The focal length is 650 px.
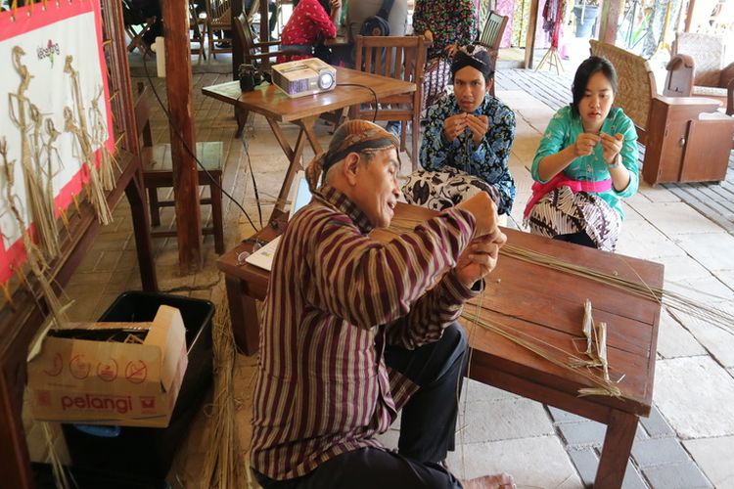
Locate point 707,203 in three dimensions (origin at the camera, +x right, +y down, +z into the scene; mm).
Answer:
(2042, -244, 3916)

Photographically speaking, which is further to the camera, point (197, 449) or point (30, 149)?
point (197, 449)

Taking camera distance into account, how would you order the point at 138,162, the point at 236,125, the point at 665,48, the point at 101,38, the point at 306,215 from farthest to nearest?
1. the point at 665,48
2. the point at 236,125
3. the point at 138,162
4. the point at 101,38
5. the point at 306,215

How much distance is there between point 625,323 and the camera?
5.92ft

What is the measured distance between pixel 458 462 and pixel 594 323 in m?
0.58

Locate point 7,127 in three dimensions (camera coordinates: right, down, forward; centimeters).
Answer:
(-67, -22, 122)

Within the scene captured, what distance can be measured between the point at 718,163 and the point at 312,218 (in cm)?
383

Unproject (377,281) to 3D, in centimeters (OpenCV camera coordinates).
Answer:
(2, 6, 111)

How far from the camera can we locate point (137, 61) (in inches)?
279

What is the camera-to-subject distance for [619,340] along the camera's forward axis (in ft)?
5.65

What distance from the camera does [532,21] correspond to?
757cm

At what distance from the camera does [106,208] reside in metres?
1.80

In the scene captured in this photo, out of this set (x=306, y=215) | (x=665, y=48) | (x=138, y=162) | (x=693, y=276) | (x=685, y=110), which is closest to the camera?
(x=306, y=215)

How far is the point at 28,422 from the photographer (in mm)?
2064

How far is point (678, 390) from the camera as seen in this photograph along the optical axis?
2.27 meters

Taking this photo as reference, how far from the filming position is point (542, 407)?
7.17ft

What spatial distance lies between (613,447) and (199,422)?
1.24m

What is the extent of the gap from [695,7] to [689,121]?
3970 mm

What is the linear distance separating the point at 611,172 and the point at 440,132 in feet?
2.33

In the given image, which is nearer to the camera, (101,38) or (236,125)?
(101,38)

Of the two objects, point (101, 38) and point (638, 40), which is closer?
point (101, 38)

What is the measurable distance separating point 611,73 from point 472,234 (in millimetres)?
1491

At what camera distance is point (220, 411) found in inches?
82.1
